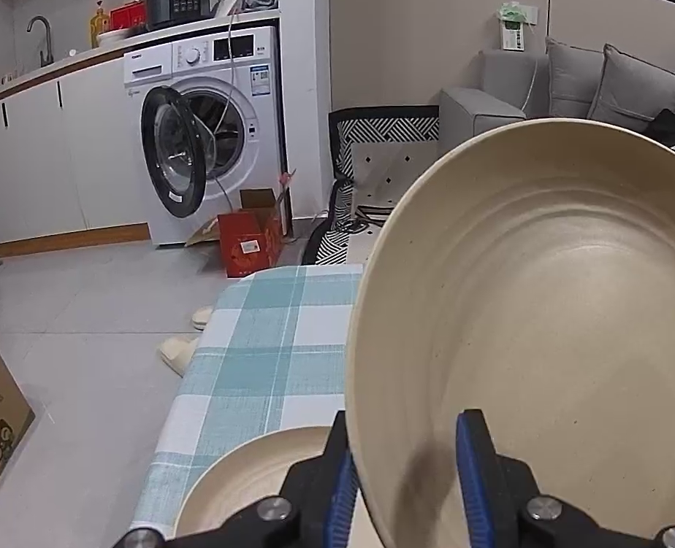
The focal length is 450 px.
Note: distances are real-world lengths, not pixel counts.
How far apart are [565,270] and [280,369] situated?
0.35 m

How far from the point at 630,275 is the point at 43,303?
198.6 centimetres

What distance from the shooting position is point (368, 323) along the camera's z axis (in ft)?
0.38

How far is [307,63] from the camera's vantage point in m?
1.53

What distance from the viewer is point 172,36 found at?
4.928ft

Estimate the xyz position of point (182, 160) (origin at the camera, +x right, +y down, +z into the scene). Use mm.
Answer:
(-603, -435, 1621)

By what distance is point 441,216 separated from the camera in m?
0.14

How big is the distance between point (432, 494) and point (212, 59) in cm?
169.1

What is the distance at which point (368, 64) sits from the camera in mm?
2010

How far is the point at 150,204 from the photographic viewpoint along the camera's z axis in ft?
5.85

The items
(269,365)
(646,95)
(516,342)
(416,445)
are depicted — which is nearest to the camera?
(416,445)

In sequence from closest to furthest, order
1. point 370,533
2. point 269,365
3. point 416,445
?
point 416,445
point 370,533
point 269,365

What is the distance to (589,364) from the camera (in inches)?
5.32

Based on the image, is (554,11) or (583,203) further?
(554,11)

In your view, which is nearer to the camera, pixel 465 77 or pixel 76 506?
pixel 76 506

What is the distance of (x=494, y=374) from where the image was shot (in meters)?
0.14

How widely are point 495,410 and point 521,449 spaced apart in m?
0.01

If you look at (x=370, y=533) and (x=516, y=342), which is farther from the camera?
(x=370, y=533)

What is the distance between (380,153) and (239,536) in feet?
7.39

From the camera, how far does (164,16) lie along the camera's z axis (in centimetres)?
148.6

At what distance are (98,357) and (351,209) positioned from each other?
1279mm

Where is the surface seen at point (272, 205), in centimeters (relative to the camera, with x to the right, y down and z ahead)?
(-25.7, -26.5, 171.5)

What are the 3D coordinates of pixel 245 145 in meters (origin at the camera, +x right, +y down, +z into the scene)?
(-0.365, -0.493, 1.658)
